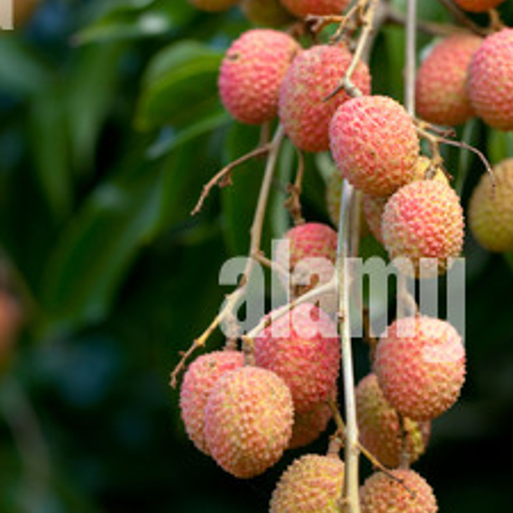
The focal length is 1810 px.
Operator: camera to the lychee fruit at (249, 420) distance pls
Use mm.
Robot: 534 millimeters
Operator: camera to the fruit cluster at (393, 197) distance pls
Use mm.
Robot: 544 millimeters
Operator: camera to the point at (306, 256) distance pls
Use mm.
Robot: 575 millimeters
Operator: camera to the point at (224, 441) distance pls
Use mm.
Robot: 541 millimeters
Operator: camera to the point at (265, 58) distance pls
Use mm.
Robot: 610 millimeters
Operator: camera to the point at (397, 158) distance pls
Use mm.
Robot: 539 millimeters
